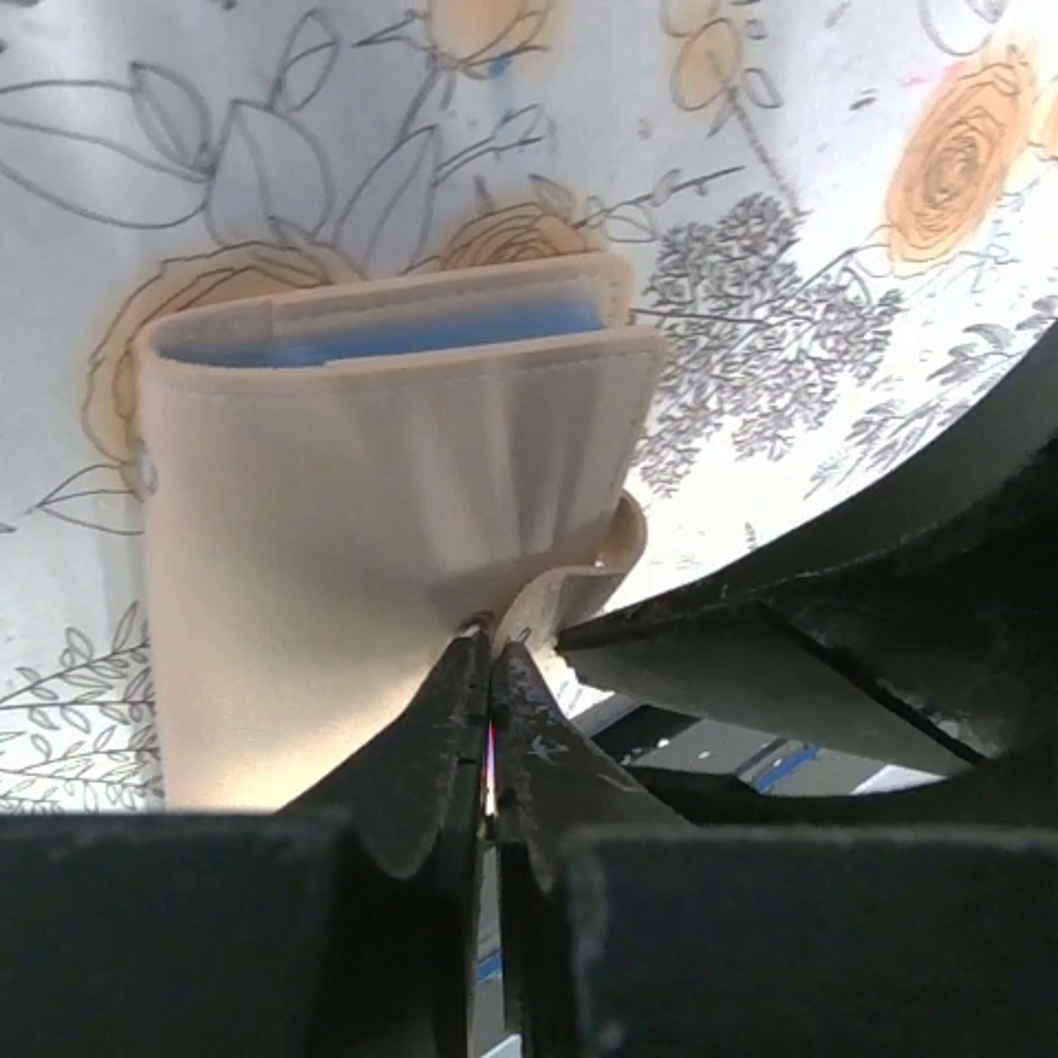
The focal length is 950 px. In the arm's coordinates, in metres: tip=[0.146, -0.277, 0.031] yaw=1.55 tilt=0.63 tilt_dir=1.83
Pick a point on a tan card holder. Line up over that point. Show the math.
Tan card holder: at (353, 530)
Where the gripper would land: (414, 579)
Offset right in the image ≈ -0.018 m
Offset up in the image ≈ 0.032 m
Image right, in the arm's axes = (cos(yaw), sin(yaw)) = (cos(1.55), sin(1.55)) = (0.021, 1.000)
Image up, in the arm's axes = (-sin(yaw), cos(yaw)) = (-1.000, 0.021)
Move = offset right * image right + offset up * image up = -0.018 * (0.021, 1.000) + 0.032 * (-1.000, 0.021) = (-0.032, -0.017) m
New position = tip + move = (0.146, -0.277) + (-0.032, -0.017) = (0.114, -0.294) m
Length of the move = sqrt((-0.032)^2 + (-0.017)^2) = 0.036 m
Already lined up (within 0.02 m)? 0.036 >= 0.02, so no
